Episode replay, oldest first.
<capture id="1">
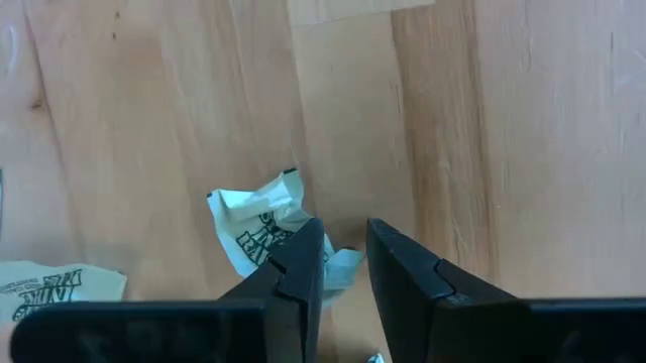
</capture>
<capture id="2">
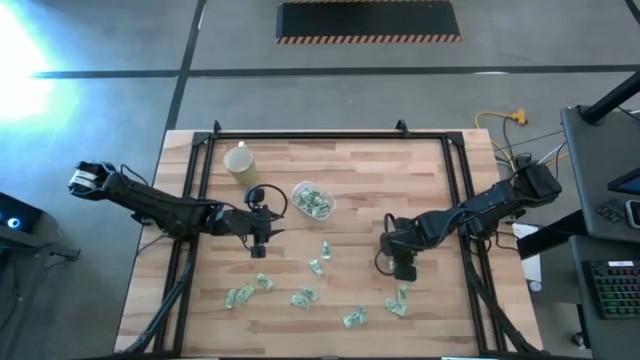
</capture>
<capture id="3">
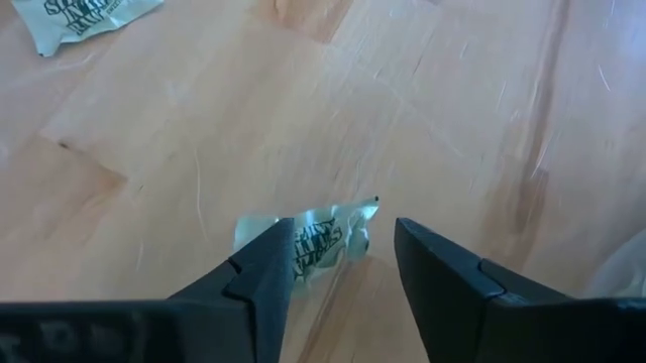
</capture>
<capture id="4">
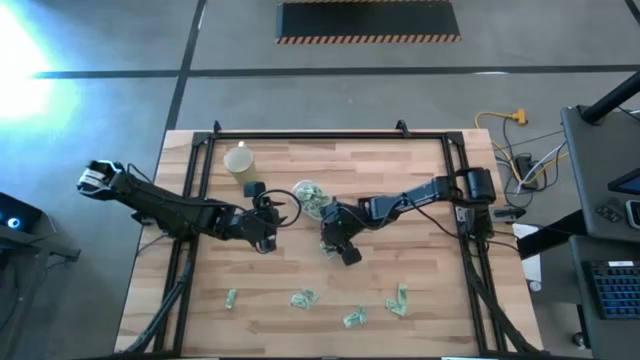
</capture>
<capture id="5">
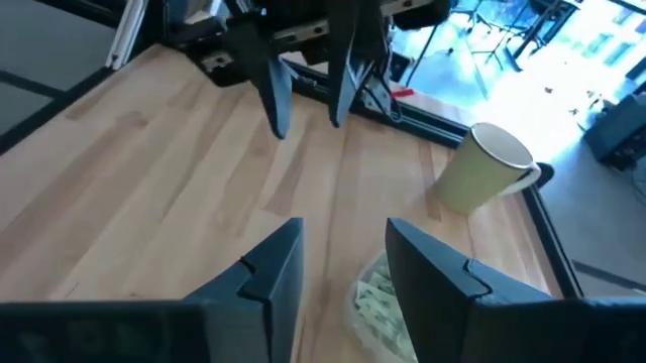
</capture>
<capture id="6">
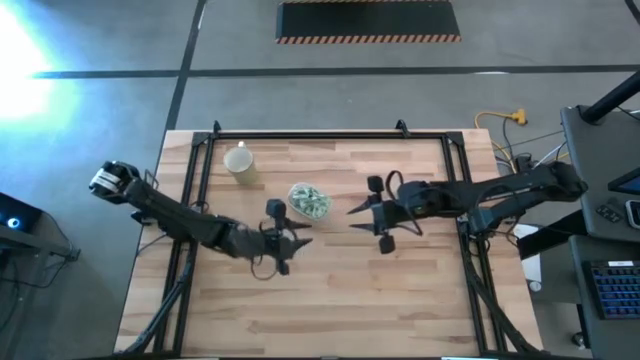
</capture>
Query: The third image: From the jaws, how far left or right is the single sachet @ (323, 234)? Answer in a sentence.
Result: The side offset from the fingertips to the single sachet @ (323, 234) works out to 0.4 inches left.
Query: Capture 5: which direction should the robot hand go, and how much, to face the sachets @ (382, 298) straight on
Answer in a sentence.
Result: For the TCP to aim directly at the sachets @ (382, 298), the required in-plane correction is 1.9 inches right and 6.3 inches down.
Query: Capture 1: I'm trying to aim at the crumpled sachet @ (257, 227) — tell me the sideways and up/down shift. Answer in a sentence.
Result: The in-plane displacement between the gripper axis and the crumpled sachet @ (257, 227) amounts to 1.2 inches left and 0.1 inches up.
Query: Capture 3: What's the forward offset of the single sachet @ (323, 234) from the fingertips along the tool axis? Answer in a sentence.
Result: The forward distance from the fingertips along the gripper's pointing direction to the single sachet @ (323, 234) is 0.4 inches.
